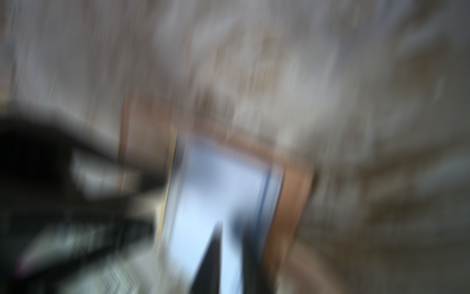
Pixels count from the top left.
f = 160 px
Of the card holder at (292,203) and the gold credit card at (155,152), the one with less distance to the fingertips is the card holder.
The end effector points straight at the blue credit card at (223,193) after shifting 0.2 in to the left and 0.6 in up.
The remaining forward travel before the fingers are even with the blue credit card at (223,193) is 0.7 in.
